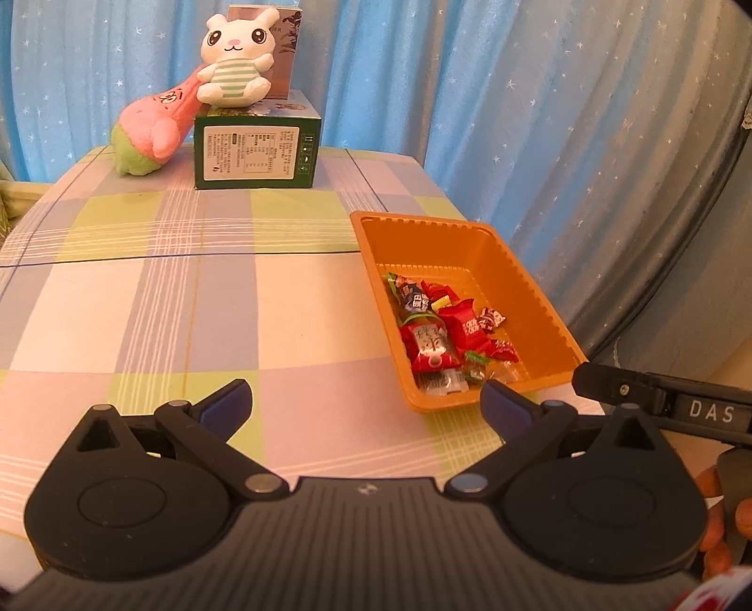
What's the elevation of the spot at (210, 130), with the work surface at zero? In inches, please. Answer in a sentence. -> Its height is 4.0 inches.
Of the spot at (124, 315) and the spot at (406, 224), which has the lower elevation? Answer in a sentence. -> It's the spot at (124, 315).
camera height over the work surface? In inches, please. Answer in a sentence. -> It's 11.1 inches up.
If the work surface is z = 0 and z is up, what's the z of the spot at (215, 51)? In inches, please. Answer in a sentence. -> It's 8.8 inches up.
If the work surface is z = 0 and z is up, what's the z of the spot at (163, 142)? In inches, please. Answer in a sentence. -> Its height is 3.0 inches.
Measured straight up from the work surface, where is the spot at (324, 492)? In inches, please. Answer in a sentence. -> Its height is 8.5 inches.
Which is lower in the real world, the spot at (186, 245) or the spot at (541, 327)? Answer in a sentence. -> The spot at (186, 245) is lower.
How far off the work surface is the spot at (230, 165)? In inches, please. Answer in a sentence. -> It's 1.6 inches up.
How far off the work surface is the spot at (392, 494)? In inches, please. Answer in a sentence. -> It's 8.6 inches up.
